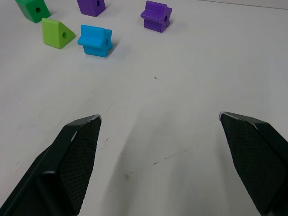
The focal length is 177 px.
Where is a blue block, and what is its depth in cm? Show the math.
Pixel: (95, 40)
Endpoints: (79, 38), (112, 43)
Apparent size = sqrt((112 - 79)^2 + (43 - 38)^2) = 33 px
Real size: about 3.7 cm
Distance = focal length * real size / apparent size = 177 * 3.7 / 33 = 19.8 cm
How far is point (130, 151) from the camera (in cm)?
13.9
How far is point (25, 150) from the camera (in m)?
0.144
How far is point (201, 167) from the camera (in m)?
0.127
